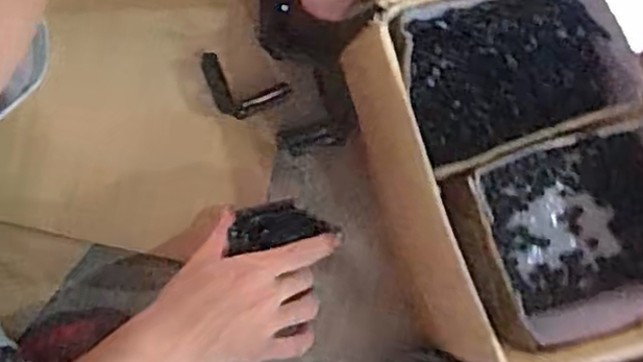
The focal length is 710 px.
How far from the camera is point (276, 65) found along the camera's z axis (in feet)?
2.152

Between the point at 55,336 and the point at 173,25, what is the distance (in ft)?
0.966

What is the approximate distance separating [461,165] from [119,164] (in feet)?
0.959

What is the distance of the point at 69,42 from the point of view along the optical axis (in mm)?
617

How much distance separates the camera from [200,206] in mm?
637

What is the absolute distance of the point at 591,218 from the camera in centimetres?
69.3

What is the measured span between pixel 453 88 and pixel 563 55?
0.319 feet

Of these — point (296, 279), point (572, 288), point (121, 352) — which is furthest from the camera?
point (572, 288)

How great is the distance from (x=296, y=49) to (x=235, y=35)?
5.9 centimetres

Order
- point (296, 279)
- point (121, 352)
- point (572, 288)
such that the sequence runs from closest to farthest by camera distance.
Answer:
point (121, 352)
point (296, 279)
point (572, 288)

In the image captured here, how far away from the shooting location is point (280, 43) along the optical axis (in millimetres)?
654

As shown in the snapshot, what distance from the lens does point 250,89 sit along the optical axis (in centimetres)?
65.3

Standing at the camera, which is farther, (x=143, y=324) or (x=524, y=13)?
(x=524, y=13)

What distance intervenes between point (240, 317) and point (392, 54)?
0.758 feet

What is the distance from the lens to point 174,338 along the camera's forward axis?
528mm

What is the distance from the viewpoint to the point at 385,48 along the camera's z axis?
547mm

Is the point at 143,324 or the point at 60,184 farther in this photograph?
the point at 60,184

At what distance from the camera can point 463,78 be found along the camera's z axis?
2.053ft

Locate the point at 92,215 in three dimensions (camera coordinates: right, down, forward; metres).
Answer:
(-0.205, 0.030, 0.622)

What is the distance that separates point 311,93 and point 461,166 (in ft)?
0.525

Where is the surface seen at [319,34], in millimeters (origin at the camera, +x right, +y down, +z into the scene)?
(-3, -136, 653)

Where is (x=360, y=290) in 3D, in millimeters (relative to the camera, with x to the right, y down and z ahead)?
(31, 94, 656)

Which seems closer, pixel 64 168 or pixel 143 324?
pixel 143 324
